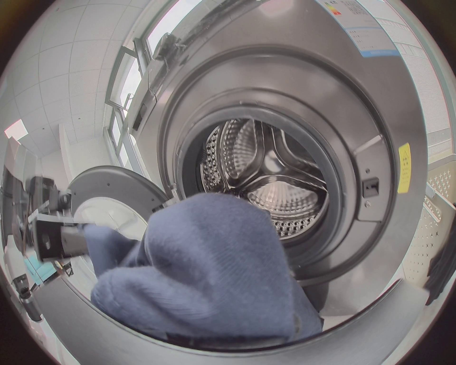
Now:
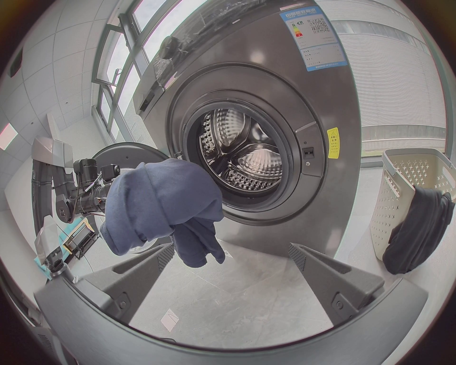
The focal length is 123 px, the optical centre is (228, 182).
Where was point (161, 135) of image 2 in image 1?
[153, 160]
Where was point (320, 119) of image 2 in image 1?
[388, 132]
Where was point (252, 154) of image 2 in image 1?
[263, 188]
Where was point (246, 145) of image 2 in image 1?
[257, 177]
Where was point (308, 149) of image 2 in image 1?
[371, 181]
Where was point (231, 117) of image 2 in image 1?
[240, 141]
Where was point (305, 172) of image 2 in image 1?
[361, 217]
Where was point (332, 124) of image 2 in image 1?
[403, 139]
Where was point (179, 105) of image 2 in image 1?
[173, 121]
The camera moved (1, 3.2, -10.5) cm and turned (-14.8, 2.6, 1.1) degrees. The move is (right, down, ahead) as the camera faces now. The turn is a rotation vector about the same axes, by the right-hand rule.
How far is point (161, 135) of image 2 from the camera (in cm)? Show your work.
Match in image 1: (153, 160)
Lens distortion: too large to triangulate
Depth ≈ 37.8 cm
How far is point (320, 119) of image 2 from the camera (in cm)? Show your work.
Match in image 1: (388, 132)
Lens distortion: too large to triangulate
Depth ≈ 15.4 cm
